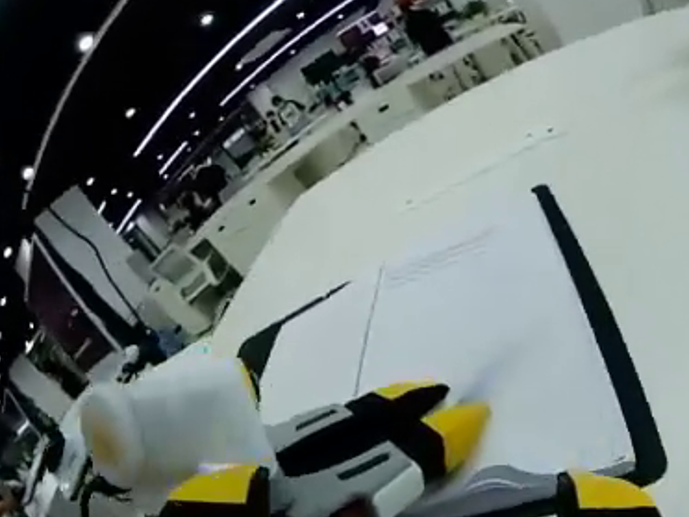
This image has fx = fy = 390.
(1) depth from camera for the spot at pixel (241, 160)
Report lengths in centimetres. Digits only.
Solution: 585.2
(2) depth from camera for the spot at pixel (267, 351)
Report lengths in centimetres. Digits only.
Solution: 50.9
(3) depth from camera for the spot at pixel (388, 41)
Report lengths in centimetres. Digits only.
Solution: 454.1
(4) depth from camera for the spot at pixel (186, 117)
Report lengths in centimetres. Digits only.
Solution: 554.2
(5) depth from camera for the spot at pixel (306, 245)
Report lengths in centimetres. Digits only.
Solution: 75.9
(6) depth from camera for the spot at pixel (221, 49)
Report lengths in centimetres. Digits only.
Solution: 468.8
